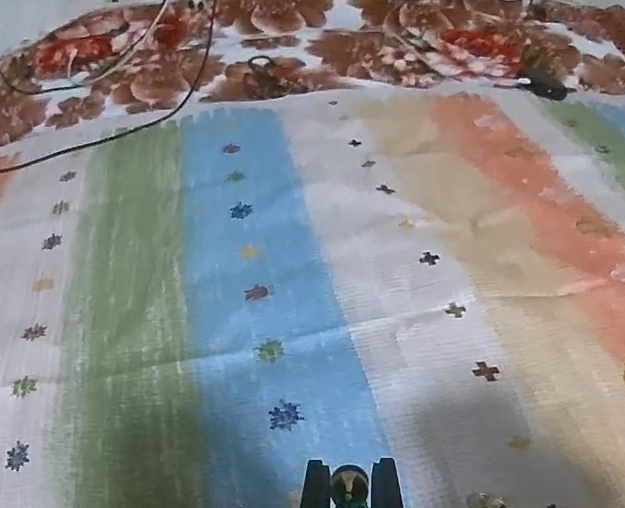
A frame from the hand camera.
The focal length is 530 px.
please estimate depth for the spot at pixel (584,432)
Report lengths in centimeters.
30.9

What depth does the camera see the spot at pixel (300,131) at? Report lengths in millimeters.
626

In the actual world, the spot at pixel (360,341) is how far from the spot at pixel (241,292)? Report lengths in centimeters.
10.6

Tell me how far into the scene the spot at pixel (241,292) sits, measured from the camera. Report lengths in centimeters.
41.9

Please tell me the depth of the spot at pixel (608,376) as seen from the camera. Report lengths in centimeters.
34.5

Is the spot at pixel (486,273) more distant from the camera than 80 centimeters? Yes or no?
No

